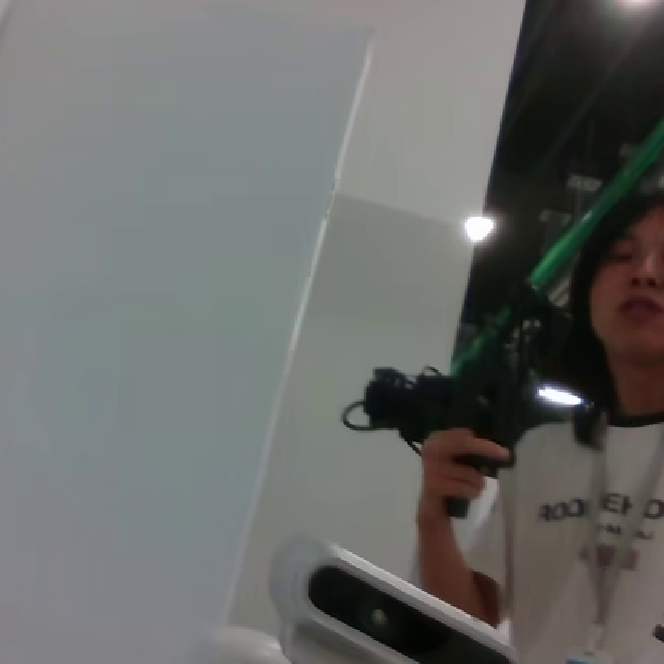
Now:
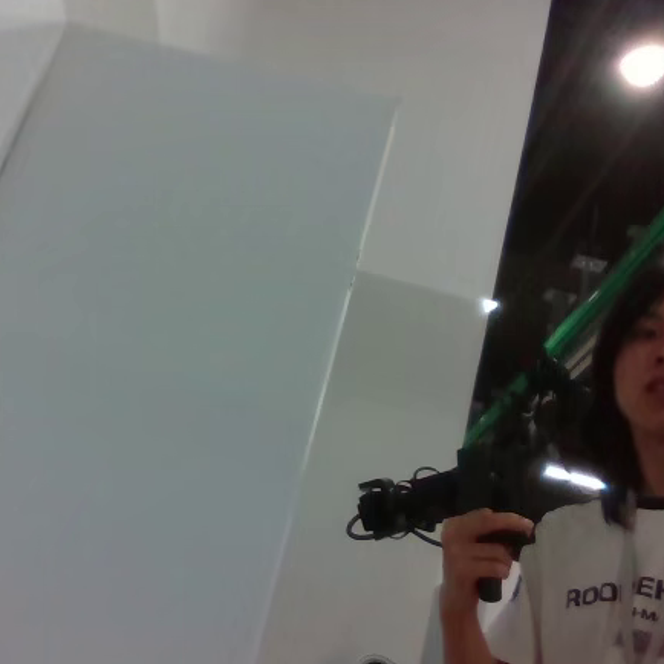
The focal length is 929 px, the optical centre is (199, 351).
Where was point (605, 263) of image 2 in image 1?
[599, 183]
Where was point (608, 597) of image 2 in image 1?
[575, 512]
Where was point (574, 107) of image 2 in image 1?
[569, 22]
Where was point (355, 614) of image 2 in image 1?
[342, 533]
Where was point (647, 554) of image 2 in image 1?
[616, 471]
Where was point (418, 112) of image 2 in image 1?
[405, 32]
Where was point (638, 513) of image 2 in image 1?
[610, 431]
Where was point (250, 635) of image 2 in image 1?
[225, 556]
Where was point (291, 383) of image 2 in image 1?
[264, 313]
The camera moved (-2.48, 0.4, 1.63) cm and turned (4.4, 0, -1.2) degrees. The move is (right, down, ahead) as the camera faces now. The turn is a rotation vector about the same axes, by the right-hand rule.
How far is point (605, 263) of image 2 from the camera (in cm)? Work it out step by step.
In image 1: (599, 183)
Lens distortion: small
Corrected for the turn = (599, 183) rotated by (-4.4, 0, 1.2) degrees = (597, 264)
Shift in x = 597 - 605 = -8 px, too small to triangulate
Depth: about 418.8 cm
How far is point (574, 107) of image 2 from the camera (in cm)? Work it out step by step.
In image 1: (569, 22)
Lens distortion: small
Corrected for the turn = (569, 22) rotated by (-4.4, 0, 1.2) degrees = (566, 108)
Shift in x = 566 - 574 = -8 px, too small to triangulate
Depth: about 379.6 cm
